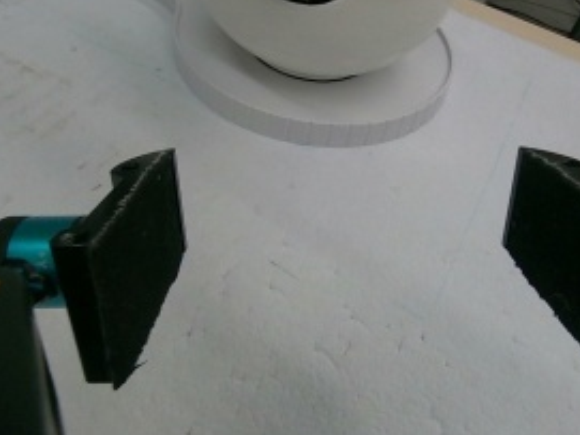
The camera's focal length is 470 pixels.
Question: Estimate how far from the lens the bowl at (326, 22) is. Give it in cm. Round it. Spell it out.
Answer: Nineteen centimetres

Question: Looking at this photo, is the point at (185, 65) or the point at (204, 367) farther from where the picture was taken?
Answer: The point at (185, 65)

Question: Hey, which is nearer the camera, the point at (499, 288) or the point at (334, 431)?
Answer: The point at (334, 431)

